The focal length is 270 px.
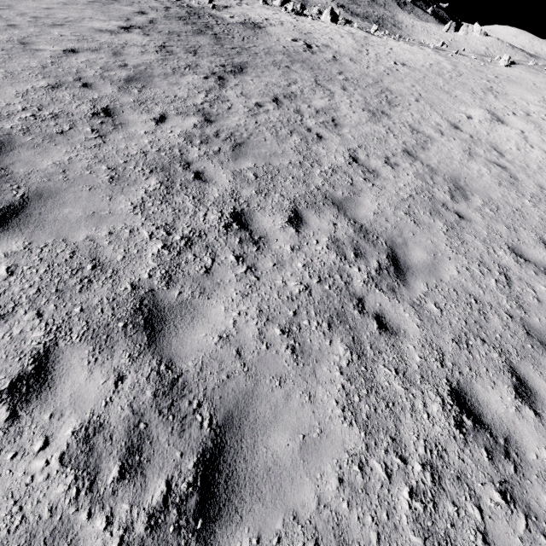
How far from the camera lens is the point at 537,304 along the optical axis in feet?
15.9

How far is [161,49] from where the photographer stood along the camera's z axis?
369 inches

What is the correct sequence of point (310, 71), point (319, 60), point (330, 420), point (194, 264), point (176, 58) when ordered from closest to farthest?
point (330, 420)
point (194, 264)
point (176, 58)
point (310, 71)
point (319, 60)

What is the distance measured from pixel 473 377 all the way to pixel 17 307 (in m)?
5.63

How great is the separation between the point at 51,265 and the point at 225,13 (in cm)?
2146

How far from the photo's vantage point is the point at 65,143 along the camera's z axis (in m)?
4.87

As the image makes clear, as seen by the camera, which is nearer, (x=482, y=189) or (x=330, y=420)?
(x=330, y=420)

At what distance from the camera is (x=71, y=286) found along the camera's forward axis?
10.6ft

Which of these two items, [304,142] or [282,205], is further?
[304,142]

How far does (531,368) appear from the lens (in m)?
3.97

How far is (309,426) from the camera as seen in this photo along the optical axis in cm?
290

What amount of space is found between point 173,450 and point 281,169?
5365 mm

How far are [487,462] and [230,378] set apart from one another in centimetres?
303

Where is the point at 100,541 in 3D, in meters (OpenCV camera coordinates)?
(-1.32, 2.05, 2.08)

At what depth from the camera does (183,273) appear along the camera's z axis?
373cm

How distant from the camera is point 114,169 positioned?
15.6 feet

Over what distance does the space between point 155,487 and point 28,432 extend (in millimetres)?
1196

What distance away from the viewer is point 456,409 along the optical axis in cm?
337

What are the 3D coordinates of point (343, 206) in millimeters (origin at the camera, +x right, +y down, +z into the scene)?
(1443, -1373, 5598)

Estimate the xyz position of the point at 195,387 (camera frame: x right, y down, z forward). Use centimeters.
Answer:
(-81, 121, 287)

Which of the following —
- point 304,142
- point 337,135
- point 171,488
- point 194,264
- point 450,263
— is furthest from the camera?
point 337,135

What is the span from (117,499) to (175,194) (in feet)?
13.4

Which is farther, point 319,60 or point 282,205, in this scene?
point 319,60
